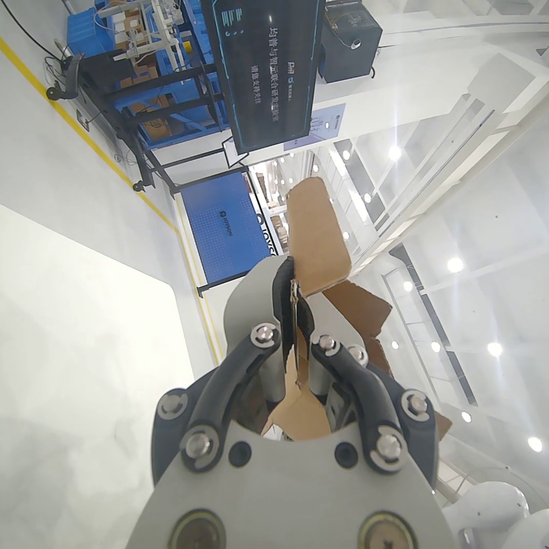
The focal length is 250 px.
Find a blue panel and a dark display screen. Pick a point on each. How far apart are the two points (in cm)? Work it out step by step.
Blue panel: at (217, 229), depth: about 327.2 cm
Dark display screen: at (265, 72), depth: about 180.2 cm
Gap across the image: about 120.3 cm
Depth gap = 327.2 - 180.2 = 147.0 cm
Total distance = sqrt(gap across the image^2 + depth gap^2) = sqrt(120.3^2 + 147.0^2) = 190.0 cm
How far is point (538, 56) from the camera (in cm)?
296.3
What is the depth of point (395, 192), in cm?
506.8
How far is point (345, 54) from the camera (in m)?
2.631
